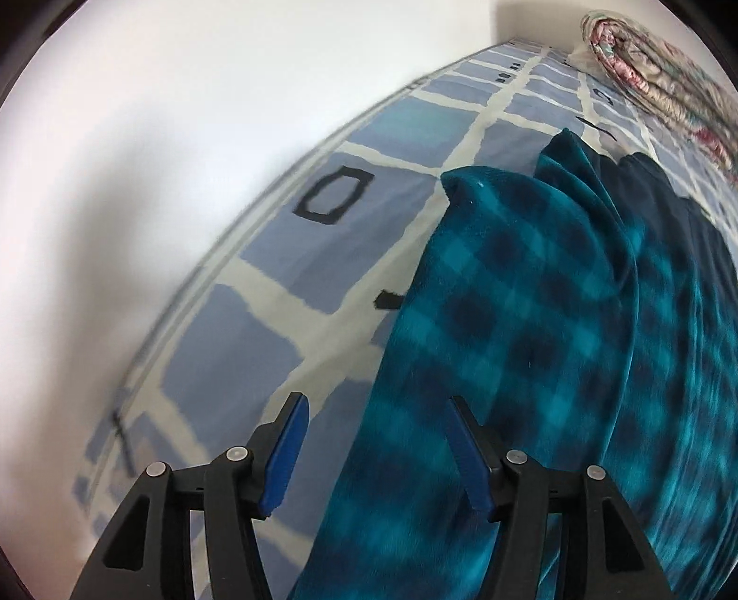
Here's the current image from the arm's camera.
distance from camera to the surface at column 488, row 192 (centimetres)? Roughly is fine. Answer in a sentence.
The surface at column 488, row 192 sits 20 cm from the camera.
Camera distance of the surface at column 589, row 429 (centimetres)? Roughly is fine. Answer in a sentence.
Looking through the camera, the surface at column 589, row 429 is about 12 cm away.
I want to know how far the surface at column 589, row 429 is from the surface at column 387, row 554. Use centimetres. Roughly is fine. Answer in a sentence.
The direct distance between the surface at column 589, row 429 and the surface at column 387, row 554 works out to 14 cm.
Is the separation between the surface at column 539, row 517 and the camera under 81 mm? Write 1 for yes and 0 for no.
1
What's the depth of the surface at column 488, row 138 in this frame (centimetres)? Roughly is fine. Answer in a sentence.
The distance from the camera to the surface at column 488, row 138 is 28 cm.
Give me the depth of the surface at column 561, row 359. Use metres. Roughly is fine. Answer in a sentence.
The distance from the camera to the surface at column 561, row 359 is 0.15 m.
